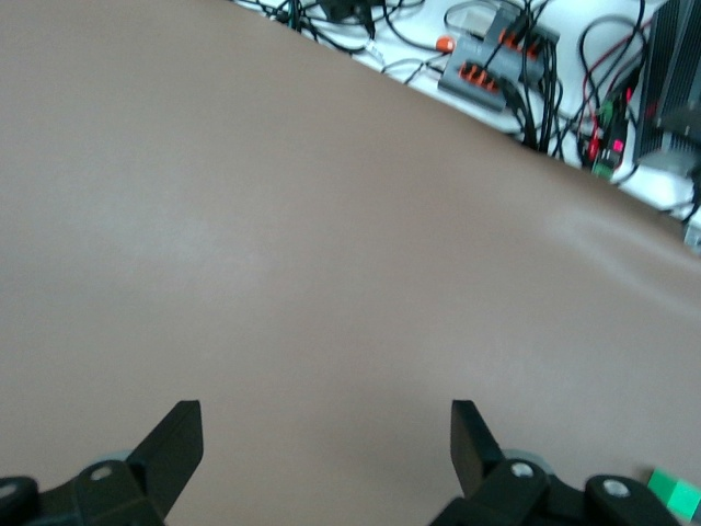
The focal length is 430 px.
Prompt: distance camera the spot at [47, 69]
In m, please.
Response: 0.522 m.

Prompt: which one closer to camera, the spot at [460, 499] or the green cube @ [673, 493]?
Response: The spot at [460, 499].

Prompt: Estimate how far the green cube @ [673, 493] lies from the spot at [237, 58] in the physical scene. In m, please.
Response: 0.759 m.

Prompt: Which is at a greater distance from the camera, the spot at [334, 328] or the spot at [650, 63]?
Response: The spot at [650, 63].

